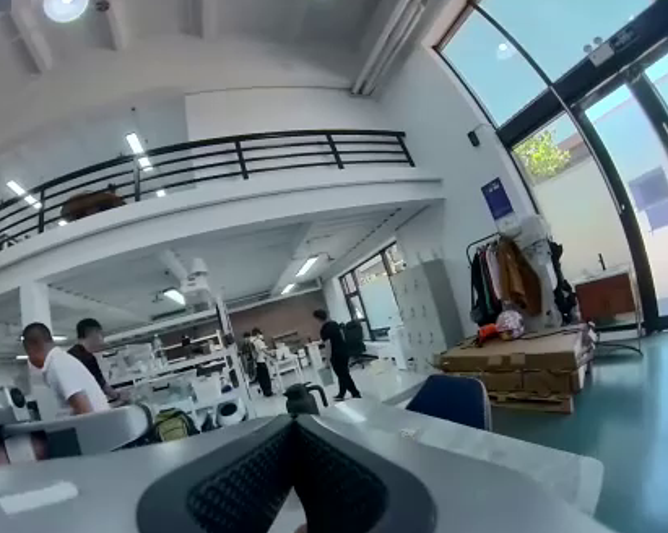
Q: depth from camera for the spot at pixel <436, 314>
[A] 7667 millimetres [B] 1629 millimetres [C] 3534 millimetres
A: C
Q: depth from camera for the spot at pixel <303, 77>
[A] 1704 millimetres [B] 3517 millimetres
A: B
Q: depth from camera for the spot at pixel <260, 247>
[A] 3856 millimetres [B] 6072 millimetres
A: A
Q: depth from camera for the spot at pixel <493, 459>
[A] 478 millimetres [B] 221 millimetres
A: A
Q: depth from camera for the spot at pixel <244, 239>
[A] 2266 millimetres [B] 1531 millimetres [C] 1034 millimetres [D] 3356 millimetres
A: D
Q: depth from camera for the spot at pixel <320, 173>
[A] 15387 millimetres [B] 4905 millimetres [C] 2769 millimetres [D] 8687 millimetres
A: C
